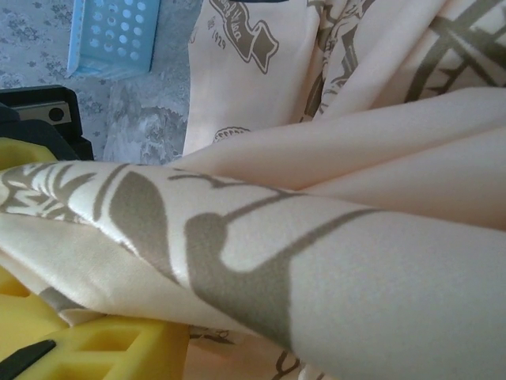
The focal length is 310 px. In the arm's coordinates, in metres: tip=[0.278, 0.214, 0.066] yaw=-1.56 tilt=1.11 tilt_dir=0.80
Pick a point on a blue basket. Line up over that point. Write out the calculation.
Blue basket: pixel (111, 35)
Going straight down, the gripper lands at: (257, 307)
Gap right in the picture ≈ -0.263 m
Gap up in the picture ≈ 0.278 m
Picture right, in the arm's axes = (cos(yaw), sin(yaw)) = (cos(-1.56), sin(-1.56)) = (0.011, -1.000)
Picture up, in the arm's axes = (-sin(yaw), cos(yaw)) = (1.000, 0.011)
Move = gap right × picture right + gap up × picture up = -0.263 × (0.011, -1.000) + 0.278 × (1.000, 0.011) = (0.275, 0.266) m
Target = tip + move = (0.278, 0.214) + (0.275, 0.266) = (0.553, 0.480) m
Distance to move = √(0.275² + 0.266²) = 0.383 m
Lined up to begin with (within 0.02 m)? 0.383 ≥ 0.02, so no
